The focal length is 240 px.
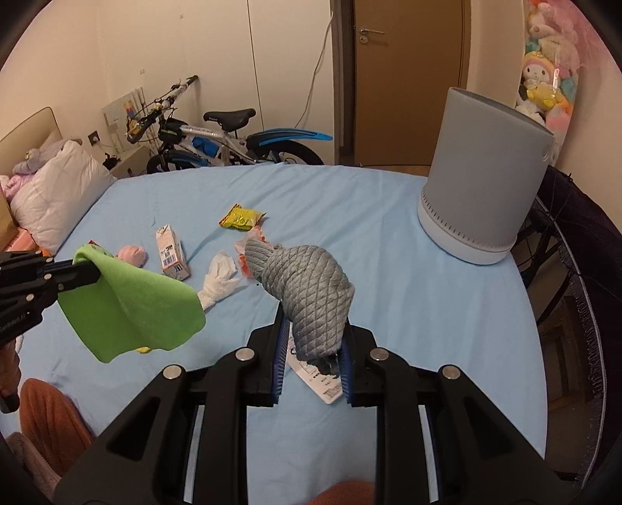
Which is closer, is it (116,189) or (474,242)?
(474,242)

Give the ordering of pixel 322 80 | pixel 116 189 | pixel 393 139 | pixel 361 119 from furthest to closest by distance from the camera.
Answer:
pixel 393 139 > pixel 361 119 > pixel 322 80 > pixel 116 189

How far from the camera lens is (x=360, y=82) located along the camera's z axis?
1184mm

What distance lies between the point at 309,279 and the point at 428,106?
69.61 inches

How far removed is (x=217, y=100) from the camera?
3.500 feet

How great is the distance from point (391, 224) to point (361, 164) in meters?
1.305

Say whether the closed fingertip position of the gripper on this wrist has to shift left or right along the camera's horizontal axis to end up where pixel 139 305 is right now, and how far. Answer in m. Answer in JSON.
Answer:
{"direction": "left", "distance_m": 0.147}

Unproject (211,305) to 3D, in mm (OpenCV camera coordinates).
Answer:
(-159, 89, 356)

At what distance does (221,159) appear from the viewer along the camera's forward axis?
1124mm

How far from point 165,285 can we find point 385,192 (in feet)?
1.689

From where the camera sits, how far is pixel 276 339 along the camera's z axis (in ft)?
0.288

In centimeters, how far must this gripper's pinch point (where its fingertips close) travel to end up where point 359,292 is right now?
25.3

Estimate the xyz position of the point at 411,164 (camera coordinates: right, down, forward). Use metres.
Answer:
(0.776, -0.661, 1.652)

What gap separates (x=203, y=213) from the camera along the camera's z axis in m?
0.541

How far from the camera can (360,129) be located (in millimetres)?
1429

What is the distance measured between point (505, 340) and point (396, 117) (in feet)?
5.020

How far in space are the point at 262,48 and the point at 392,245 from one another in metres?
1.133

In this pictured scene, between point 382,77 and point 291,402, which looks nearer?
point 291,402

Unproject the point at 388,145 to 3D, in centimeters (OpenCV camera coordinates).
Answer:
(55.5, -74.4, 152.6)

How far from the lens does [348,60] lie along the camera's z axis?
1.207 m

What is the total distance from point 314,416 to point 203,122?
57.84 inches

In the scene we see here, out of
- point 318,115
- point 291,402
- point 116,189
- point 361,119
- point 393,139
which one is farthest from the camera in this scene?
point 393,139

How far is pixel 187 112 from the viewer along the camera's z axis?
111.0 cm

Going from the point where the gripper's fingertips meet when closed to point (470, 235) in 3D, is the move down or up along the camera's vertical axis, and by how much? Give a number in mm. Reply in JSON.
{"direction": "up", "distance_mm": 61}

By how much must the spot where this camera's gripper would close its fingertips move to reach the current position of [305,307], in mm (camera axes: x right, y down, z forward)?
(-3, -14, -36)

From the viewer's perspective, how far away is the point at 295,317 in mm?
96

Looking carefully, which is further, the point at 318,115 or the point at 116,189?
the point at 318,115
